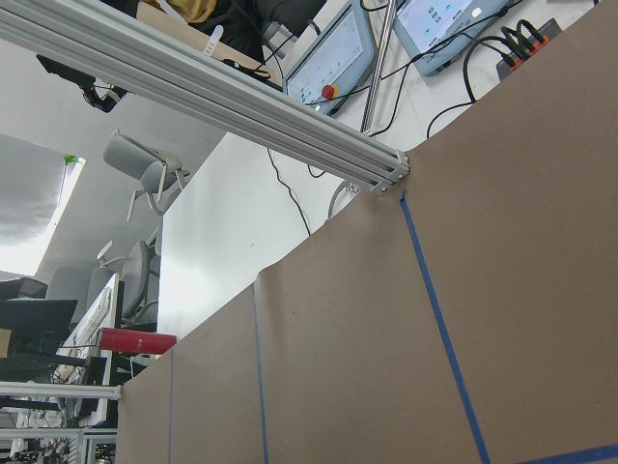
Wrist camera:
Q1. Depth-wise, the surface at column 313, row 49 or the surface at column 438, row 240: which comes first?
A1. surface at column 438, row 240

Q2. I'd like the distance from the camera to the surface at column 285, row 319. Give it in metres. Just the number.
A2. 0.782

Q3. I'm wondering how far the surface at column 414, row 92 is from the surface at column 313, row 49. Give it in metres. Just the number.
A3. 0.383

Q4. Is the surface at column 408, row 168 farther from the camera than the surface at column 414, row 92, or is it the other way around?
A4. surface at column 414, row 92

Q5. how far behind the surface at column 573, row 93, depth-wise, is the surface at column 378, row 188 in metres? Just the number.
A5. 0.175

